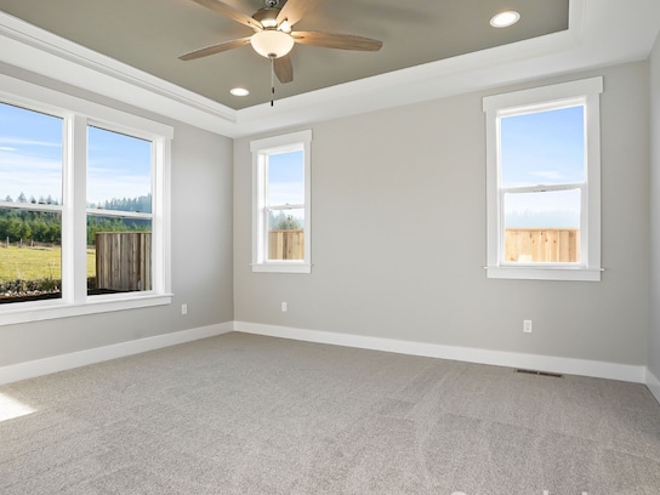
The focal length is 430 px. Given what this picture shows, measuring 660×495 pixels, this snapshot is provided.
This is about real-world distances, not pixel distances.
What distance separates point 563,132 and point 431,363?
2.43m

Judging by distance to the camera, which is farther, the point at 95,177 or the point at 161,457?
the point at 95,177

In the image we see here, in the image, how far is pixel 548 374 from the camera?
382cm

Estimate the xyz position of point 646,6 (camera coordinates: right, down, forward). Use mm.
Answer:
(2020, -1544, 2861)

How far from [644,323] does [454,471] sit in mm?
2499

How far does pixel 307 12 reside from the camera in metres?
2.81

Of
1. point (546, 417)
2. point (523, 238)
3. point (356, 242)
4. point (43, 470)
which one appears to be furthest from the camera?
point (356, 242)

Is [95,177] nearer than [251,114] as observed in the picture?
Yes

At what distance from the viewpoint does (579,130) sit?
154 inches

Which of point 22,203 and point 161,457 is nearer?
point 161,457

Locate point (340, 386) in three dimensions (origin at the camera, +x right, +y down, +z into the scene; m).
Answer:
(0.08, 1.11, 3.43)

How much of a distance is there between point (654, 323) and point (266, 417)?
298 cm

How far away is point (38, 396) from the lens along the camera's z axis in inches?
122

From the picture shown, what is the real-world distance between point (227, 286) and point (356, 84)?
3.07m

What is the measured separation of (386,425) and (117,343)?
301 centimetres

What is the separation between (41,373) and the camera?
11.9ft

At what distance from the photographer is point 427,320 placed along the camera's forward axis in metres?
4.48

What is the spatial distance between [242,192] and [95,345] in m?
2.64

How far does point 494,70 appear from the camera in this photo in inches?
151

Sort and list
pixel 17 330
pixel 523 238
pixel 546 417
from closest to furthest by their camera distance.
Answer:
pixel 546 417 < pixel 17 330 < pixel 523 238

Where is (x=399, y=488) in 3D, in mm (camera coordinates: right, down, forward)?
(315, 1099, 1961)

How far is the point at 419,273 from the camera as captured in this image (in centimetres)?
453

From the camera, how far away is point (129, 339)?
4427mm
